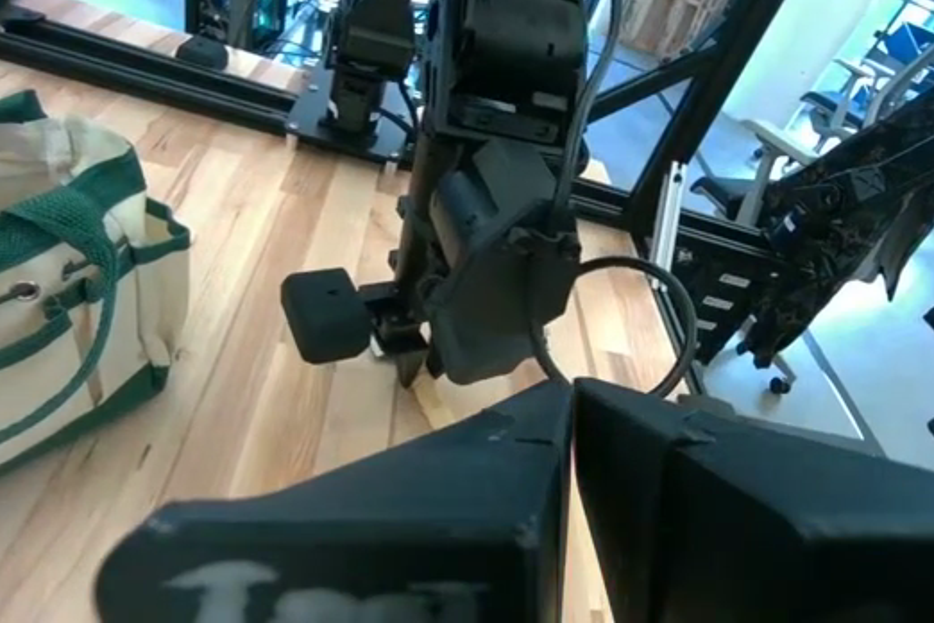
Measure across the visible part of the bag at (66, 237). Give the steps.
Actual size: about 17.3 cm
Edge pixels: (66, 119), (66, 441)
Apparent size = 441 - 119 = 322 px
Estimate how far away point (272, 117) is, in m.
0.619
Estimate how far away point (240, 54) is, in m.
0.729
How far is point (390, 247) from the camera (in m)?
0.551
